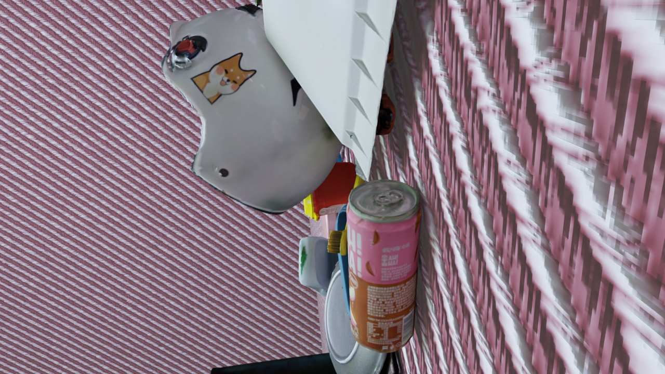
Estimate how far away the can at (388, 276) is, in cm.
39.7
